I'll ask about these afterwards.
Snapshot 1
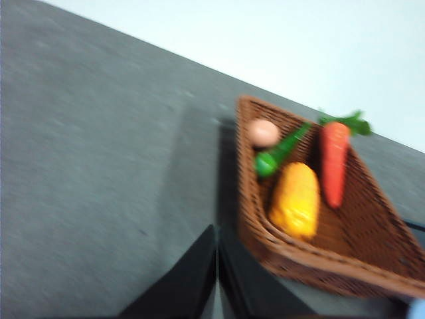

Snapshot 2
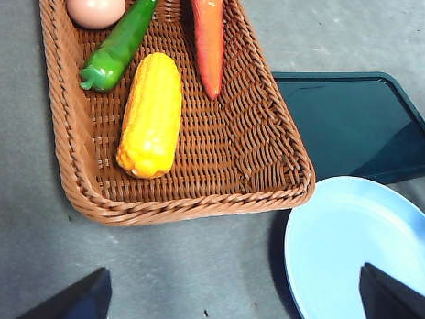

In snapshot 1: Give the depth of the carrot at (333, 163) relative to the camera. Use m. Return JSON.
{"estimate_m": 0.427}
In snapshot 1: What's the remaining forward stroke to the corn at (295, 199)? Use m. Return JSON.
{"estimate_m": 0.160}
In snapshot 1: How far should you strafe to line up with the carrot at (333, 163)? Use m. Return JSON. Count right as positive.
{"right_m": 0.163}
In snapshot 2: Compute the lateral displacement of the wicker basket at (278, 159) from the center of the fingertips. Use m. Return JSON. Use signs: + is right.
{"right_m": 0.036}
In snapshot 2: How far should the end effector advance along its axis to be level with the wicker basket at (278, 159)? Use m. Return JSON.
{"estimate_m": 0.249}
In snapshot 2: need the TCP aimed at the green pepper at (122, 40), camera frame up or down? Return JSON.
{"estimate": "up"}
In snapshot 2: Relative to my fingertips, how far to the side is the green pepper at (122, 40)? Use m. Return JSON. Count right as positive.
{"right_m": -0.107}
